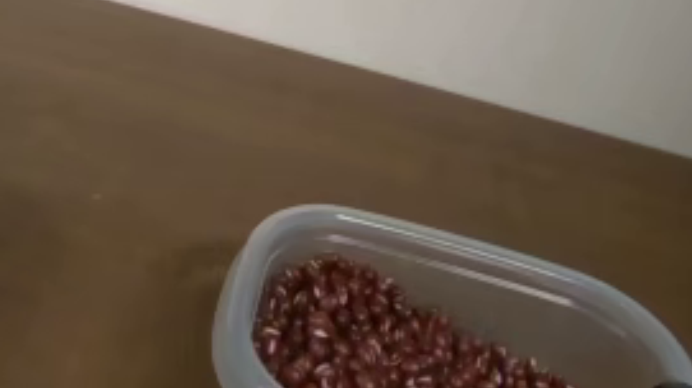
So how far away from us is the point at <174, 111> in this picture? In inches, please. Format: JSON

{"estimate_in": 19.7}

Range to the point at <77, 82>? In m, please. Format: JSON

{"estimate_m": 0.493}

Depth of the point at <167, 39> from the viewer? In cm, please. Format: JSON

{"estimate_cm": 58.3}

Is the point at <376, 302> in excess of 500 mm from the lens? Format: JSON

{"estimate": false}

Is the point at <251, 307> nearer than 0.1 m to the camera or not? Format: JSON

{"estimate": false}

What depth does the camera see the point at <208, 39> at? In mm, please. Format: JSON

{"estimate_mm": 603}

